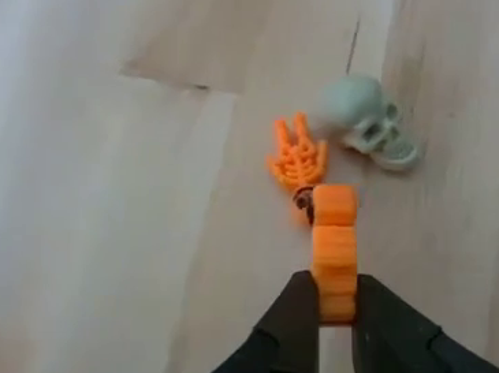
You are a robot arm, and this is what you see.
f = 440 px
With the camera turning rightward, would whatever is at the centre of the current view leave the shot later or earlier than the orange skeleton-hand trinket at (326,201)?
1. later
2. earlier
2.
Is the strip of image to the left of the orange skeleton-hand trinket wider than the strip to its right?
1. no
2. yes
2.
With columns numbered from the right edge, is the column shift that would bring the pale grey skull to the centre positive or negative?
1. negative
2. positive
2.
